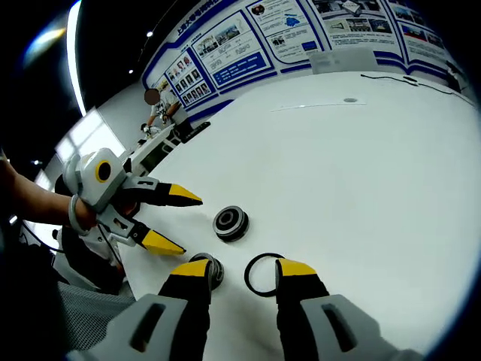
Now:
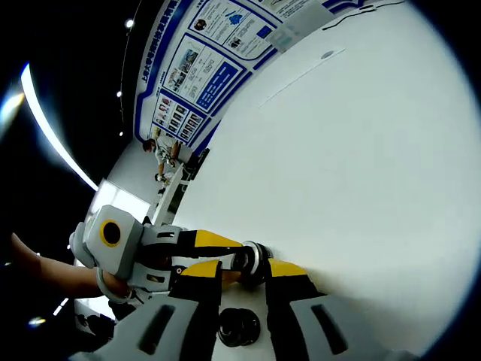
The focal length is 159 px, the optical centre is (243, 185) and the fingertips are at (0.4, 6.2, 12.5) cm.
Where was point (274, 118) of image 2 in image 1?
[281, 127]
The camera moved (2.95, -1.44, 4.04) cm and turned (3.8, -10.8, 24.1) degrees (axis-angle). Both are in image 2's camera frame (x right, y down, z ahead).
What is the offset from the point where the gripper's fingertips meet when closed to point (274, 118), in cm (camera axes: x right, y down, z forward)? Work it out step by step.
Match in image 1: (281, 127)
Lens distortion: too large to triangulate
Estimated depth: about 28.9 cm
Right of the camera: about 6.1 cm
Down from the camera: about -13.2 cm
From the fingertips = (right, down, depth) - fingertips = (6.1, -13.2, 28.9) - (0.4, 6.2, 12.5) = (5.7, -19.4, 16.4) cm
If I closed now, would that point be between the fingertips? no
